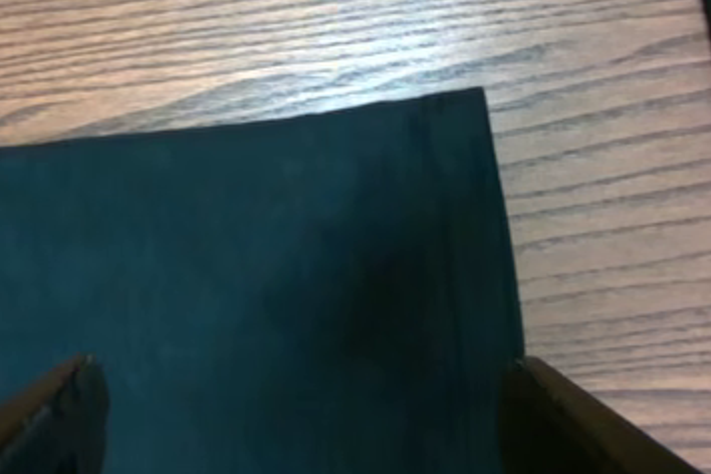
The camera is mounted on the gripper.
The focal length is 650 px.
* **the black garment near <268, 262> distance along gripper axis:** 131 mm
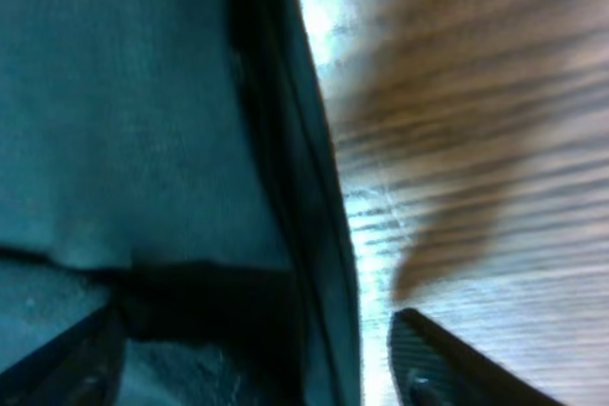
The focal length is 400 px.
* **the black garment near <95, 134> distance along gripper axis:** 12 mm
